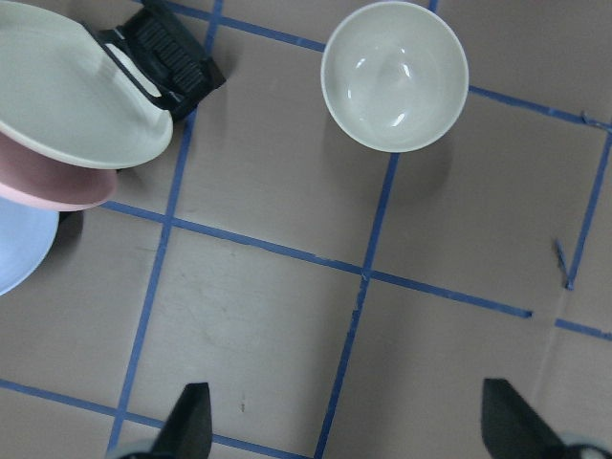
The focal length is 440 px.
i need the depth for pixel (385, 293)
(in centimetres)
~53.2 centimetres
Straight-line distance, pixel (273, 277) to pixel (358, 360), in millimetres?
~142 millimetres
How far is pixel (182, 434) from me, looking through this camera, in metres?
~0.116 metres
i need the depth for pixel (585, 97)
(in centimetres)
~53.0 centimetres
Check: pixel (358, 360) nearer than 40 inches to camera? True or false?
true
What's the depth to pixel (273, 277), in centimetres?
~52.6 centimetres
